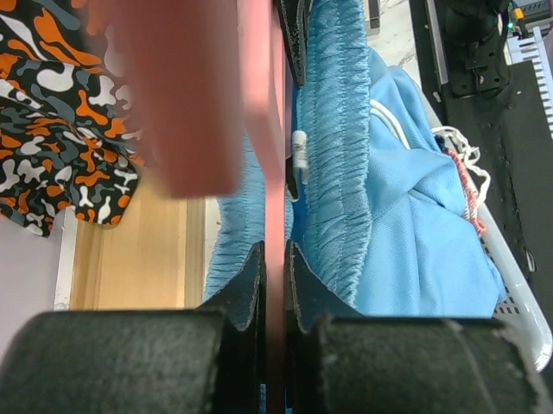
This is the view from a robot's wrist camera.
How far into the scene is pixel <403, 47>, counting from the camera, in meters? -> 0.515 meters
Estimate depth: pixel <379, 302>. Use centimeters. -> 27.9 centimeters
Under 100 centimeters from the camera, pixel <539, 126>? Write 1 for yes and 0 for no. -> 1
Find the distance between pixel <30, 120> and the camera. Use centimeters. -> 52.8 centimeters
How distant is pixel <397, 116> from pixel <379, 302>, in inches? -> 7.2 inches
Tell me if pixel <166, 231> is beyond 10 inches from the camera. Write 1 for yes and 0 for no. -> 1
